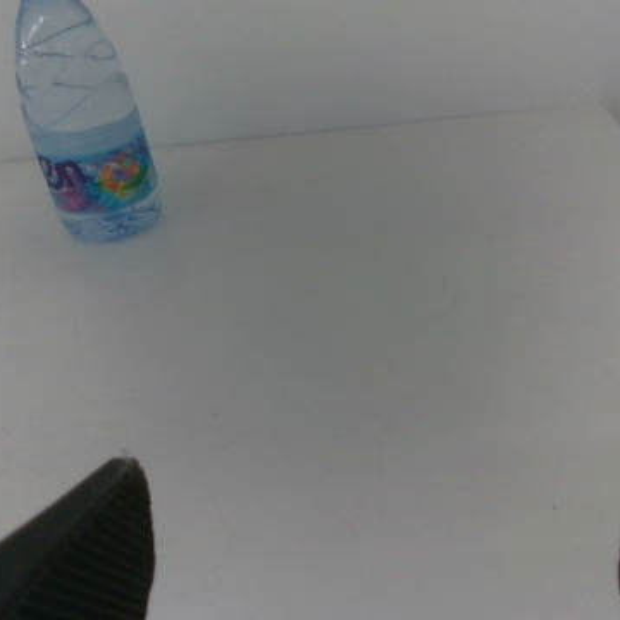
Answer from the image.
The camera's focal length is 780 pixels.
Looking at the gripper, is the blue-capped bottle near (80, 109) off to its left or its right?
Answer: left
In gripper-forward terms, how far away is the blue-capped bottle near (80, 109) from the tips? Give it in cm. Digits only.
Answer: 36.0
